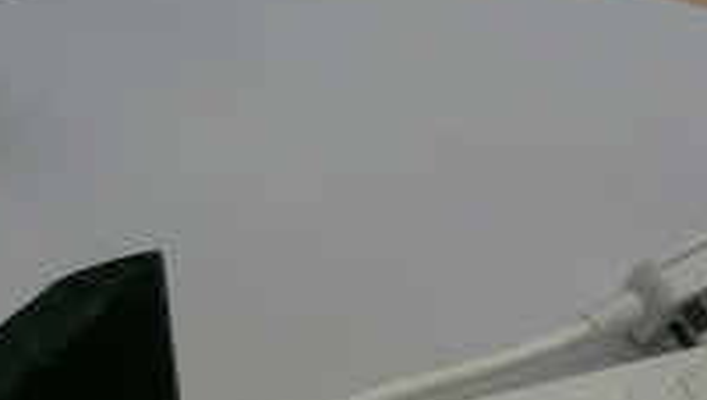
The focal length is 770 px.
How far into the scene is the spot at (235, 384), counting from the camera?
247 millimeters.
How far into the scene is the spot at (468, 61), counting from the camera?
388 millimeters.
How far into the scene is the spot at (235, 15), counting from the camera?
470 millimeters.
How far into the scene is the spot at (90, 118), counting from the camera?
396 millimeters.
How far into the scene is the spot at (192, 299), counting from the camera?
282 millimeters.
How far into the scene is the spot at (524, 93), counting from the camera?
357 millimeters.
